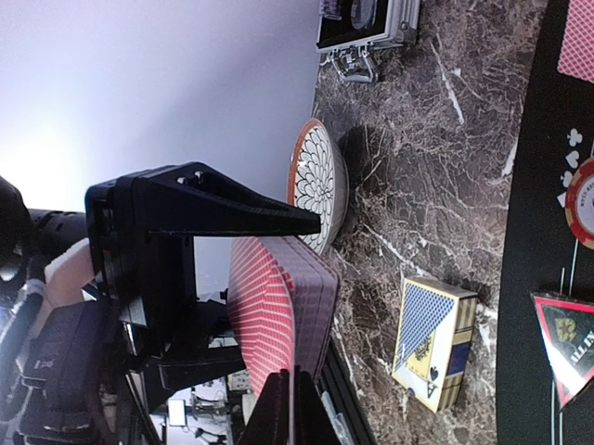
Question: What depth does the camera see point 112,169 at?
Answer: Measured from the camera, point 112,169 is 0.543 meters away.

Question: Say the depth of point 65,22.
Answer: The camera depth at point 65,22 is 0.397 meters.

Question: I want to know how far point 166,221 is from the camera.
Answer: The z-distance from the camera to point 166,221 is 0.119 meters.

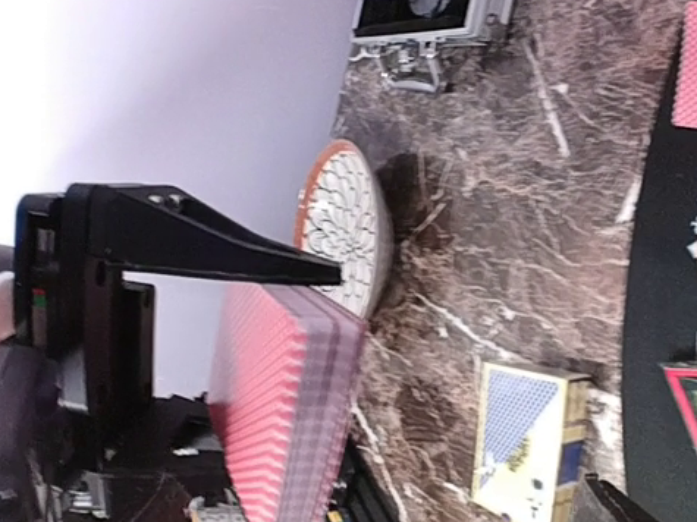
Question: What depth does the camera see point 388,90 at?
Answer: Measured from the camera, point 388,90 is 0.462 meters away.

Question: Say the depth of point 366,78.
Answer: The camera depth at point 366,78 is 0.505 meters.

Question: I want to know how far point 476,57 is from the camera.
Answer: The z-distance from the camera to point 476,57 is 0.336 meters.

